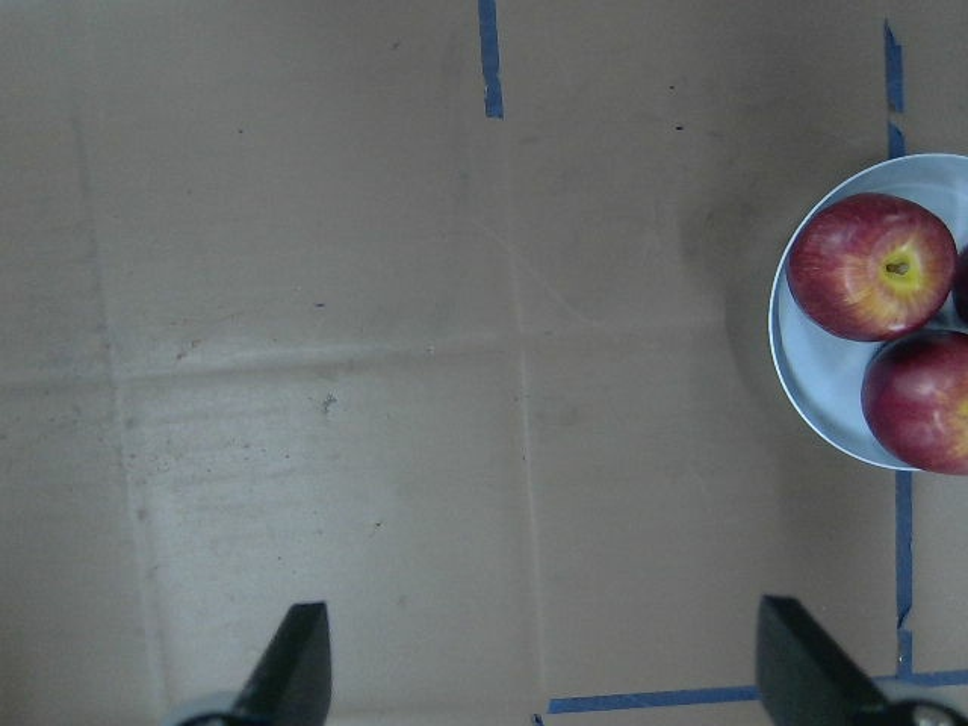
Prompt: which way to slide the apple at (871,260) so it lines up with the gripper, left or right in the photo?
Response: left

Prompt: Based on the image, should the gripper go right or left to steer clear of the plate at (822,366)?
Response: left

